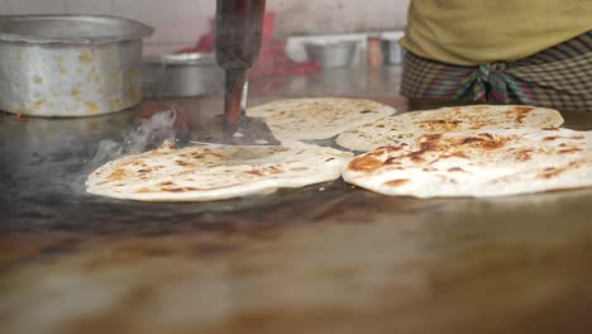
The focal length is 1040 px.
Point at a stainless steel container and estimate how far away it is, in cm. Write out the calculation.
Location: (182, 75)
Endpoints: (143, 76), (223, 75)
Apparent size = sqrt((223 - 143)^2 + (76 - 75)^2) = 80 px
Real size ≈ 11.3 cm
Distance from the camera = focal length * real size / apparent size = 1040 * 11.3 / 80 = 146.9 cm
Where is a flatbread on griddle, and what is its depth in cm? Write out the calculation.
Location: (215, 172)
Endpoints: (86, 182), (349, 157)
Apparent size = sqrt((349 - 86)^2 + (182 - 157)^2) = 264 px
Real size ≈ 24.2 cm
Distance from the camera = focal length * real size / apparent size = 1040 * 24.2 / 264 = 95.3 cm
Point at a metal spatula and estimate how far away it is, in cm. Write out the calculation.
Location: (235, 128)
Endpoints: (194, 133), (268, 127)
Apparent size = sqrt((268 - 194)^2 + (133 - 127)^2) = 74 px
Real size ≈ 7.8 cm
Distance from the camera = focal length * real size / apparent size = 1040 * 7.8 / 74 = 109.6 cm
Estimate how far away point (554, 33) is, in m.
1.181
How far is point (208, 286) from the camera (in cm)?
72.3
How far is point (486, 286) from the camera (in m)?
0.712
